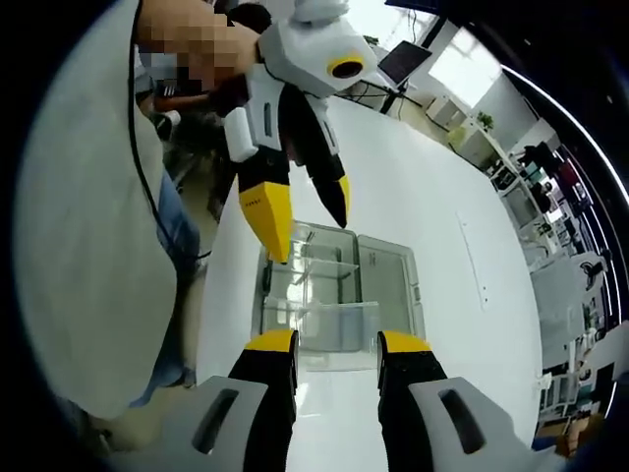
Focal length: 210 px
**Question:** Work out how far the surface at 508,269 is from the camera's viewpoint. I need it in millimeters. Just the number.
**Answer:** 549

**Question:** i need the depth for the surface at 263,197
I need it in millimeters. Just the number.
**Answer:** 101

**Question:** what depth is the surface at 473,107 at
I need it in millimeters. Just the number.
**Answer:** 3285

